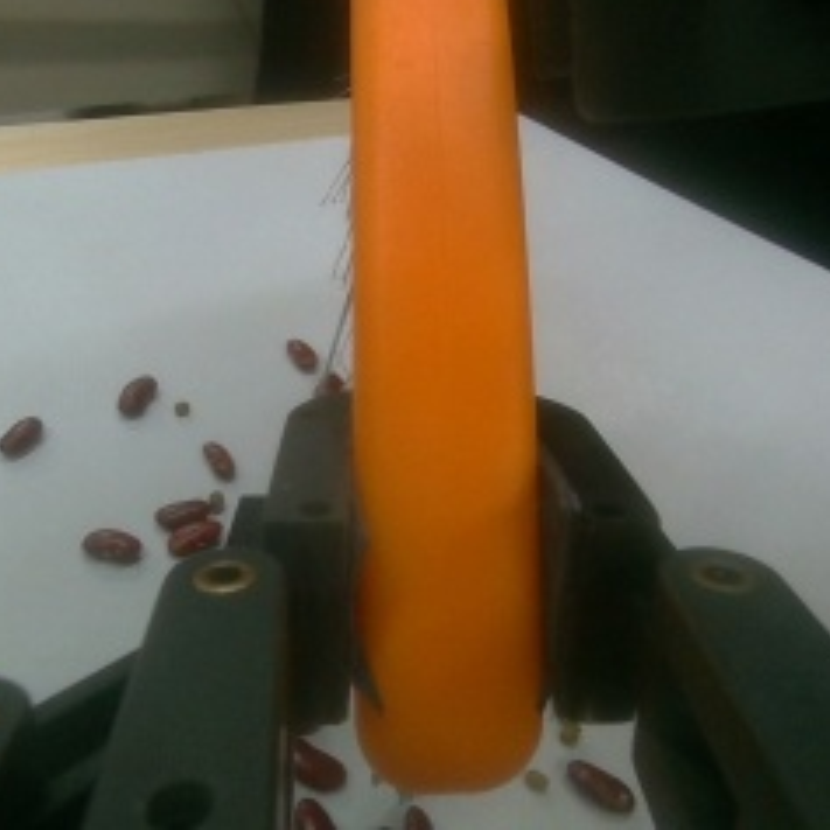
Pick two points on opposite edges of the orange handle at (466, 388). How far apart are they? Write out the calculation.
Actual size ≈ 2.0 cm
Endpoints: (357, 391), (535, 387)
Apparent size = sqrt((535 - 357)^2 + (391 - 387)^2) = 178 px
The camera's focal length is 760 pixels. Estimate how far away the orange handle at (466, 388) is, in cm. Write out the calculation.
Depth = focal length * actual size / apparent size = 760 * 2.0 / 178 = 8.5 cm
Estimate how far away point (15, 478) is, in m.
0.209
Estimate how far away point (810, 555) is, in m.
0.247
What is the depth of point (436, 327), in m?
0.085
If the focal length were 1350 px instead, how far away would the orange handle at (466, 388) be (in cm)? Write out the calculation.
Depth = focal length * actual size / apparent size = 1350 * 2.0 / 178 = 15.2 cm
